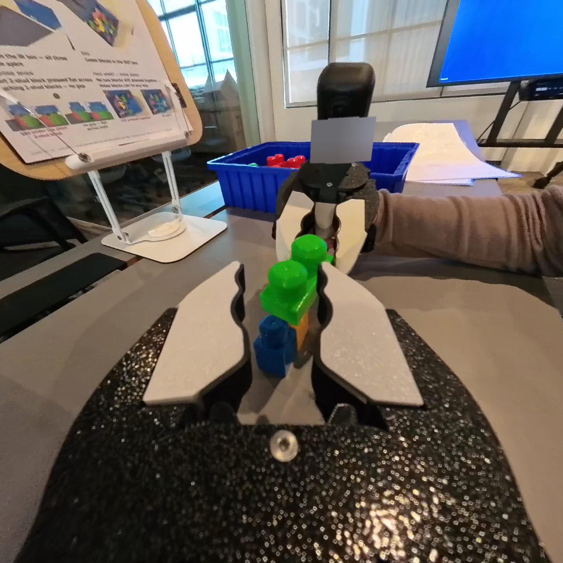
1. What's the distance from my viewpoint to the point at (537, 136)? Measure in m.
2.641
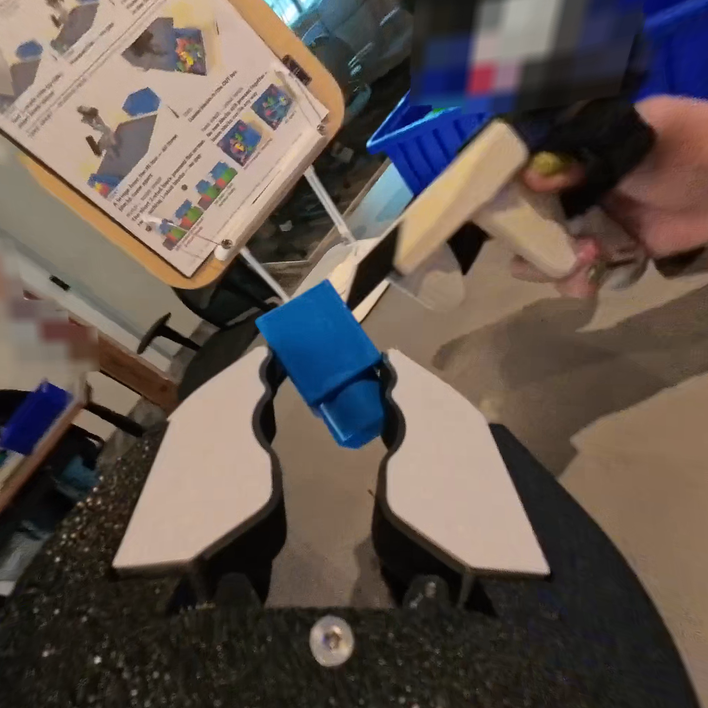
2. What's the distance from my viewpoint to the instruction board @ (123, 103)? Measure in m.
0.411
